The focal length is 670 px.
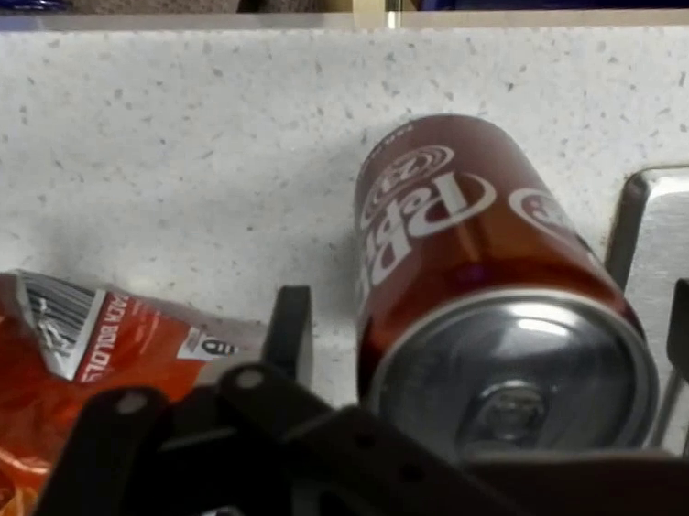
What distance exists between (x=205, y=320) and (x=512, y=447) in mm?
140

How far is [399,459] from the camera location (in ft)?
0.294

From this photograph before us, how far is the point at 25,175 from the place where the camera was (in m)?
0.221

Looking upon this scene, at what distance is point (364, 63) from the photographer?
20.5 centimetres

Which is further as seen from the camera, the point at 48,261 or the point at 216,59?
the point at 48,261

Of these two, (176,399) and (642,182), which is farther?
(642,182)

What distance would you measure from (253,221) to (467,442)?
119mm

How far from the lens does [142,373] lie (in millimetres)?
208

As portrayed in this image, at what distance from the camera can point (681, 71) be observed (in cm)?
20.8

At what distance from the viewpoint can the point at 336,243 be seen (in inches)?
9.25

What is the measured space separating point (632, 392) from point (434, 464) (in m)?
0.066

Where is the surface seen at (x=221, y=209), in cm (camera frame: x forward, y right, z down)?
(22.8, -4.2, -1.6)

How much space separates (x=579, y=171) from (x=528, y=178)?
0.205 feet

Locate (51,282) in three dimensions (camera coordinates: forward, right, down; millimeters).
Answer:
(215, -92, 8)

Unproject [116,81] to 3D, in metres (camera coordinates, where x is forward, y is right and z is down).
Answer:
(0.207, -0.070, -0.054)

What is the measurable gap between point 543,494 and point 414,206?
0.082m

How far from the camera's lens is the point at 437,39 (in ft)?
0.662

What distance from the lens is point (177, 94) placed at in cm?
20.9

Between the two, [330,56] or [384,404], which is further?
[330,56]

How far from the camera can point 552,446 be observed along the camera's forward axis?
141 mm

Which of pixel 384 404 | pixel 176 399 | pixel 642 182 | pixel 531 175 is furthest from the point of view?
pixel 642 182

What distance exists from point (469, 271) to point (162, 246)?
0.446 feet

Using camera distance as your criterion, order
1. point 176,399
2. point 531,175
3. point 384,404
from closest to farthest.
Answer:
point 384,404, point 531,175, point 176,399
